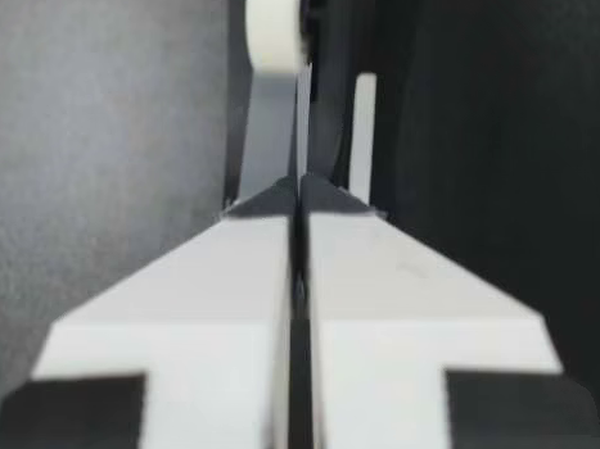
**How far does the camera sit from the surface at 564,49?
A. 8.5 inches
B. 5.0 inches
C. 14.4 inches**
C

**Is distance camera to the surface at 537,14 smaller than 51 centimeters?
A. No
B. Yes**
B

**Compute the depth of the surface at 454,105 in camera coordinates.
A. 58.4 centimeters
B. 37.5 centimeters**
B

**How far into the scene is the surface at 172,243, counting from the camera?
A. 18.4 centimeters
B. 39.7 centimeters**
B

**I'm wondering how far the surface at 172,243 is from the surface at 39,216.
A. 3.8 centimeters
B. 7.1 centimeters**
B

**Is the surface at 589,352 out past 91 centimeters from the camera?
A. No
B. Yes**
A

